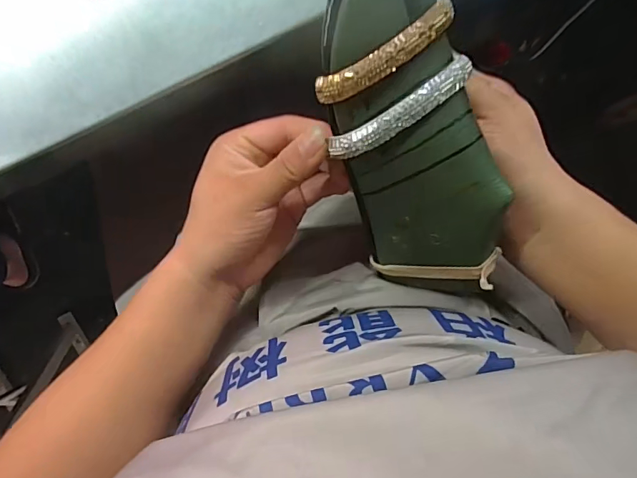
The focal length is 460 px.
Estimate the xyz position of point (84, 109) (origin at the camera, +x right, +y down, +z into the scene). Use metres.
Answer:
(-0.153, -0.084, 0.299)

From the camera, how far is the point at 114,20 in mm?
297

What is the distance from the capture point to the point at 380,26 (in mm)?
244

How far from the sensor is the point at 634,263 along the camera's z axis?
0.941 feet

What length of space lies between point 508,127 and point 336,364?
181 mm

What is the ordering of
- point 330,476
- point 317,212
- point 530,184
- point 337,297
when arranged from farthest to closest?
point 317,212 → point 337,297 → point 530,184 → point 330,476

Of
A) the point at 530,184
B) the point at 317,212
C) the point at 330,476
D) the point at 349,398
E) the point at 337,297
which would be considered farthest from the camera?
the point at 317,212

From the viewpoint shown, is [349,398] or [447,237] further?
[447,237]

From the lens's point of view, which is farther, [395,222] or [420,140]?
[395,222]

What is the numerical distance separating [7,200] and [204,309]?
100.0 centimetres

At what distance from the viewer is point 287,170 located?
27.8 centimetres

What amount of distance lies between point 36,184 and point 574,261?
3.759 ft

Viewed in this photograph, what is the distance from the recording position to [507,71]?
3.722ft

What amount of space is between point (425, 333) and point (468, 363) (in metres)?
0.036

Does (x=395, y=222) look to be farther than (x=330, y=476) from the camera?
Yes

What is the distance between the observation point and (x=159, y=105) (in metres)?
0.494

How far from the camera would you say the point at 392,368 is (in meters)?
0.222

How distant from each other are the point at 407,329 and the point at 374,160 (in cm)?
10.0

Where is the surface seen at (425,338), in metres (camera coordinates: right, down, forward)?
(0.058, 0.054, 0.247)

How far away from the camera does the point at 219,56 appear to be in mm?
303

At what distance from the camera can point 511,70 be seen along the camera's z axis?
44.40 inches

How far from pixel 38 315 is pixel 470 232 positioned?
128.9cm

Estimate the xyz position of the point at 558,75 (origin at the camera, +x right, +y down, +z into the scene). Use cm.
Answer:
(53.6, -36.3, 108.5)
